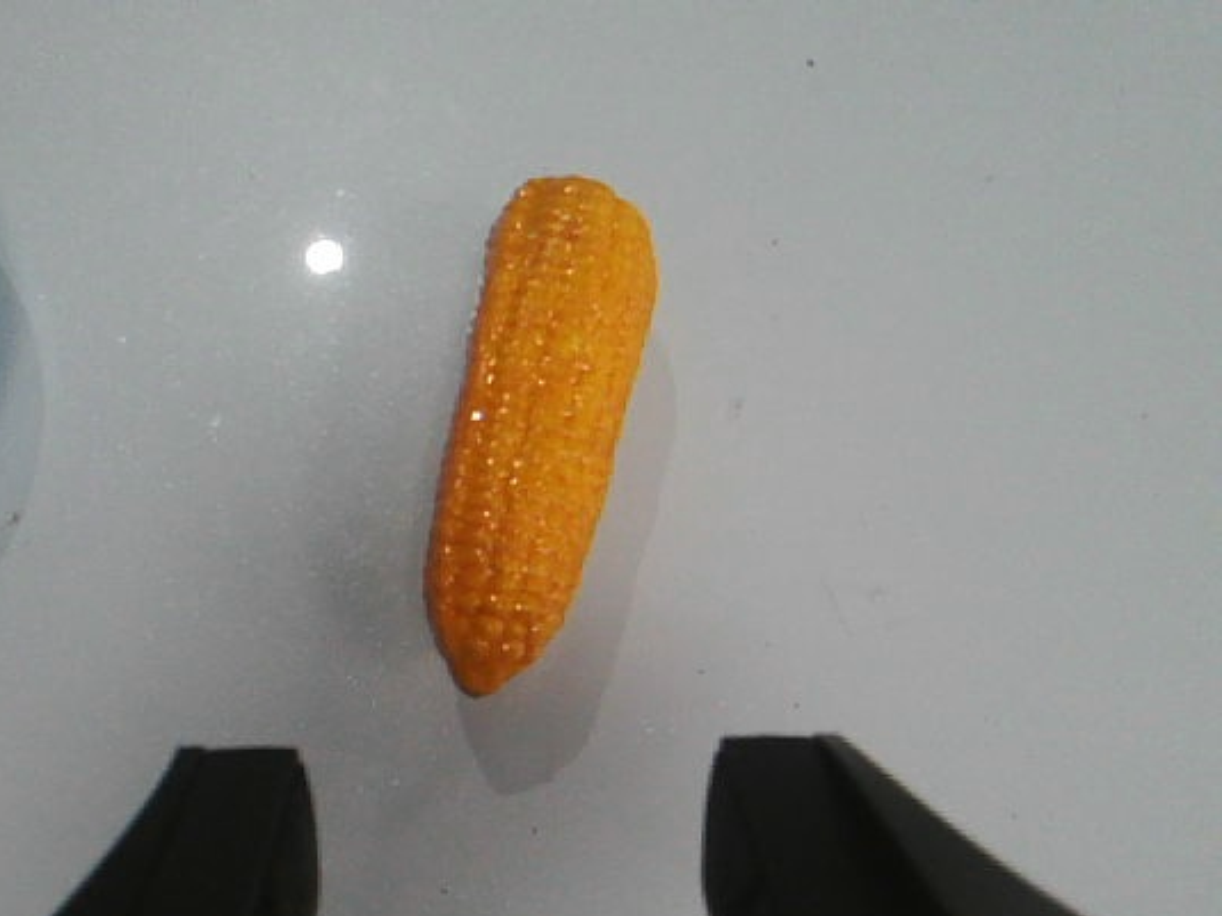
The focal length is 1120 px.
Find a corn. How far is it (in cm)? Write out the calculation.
Location: (569, 286)
Opposite edges: (484, 693), (590, 178)
Size in the image = √((590 - 484)² + (693 - 178)²) = 526 px
Physical size ≈ 13.3 cm
Distance from the camera = focal length · physical size / size in the image = 1120 · 13.3 / 526 = 28.3 cm
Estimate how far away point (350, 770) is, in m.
0.285
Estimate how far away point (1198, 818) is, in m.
0.276
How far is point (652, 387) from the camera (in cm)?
31.5
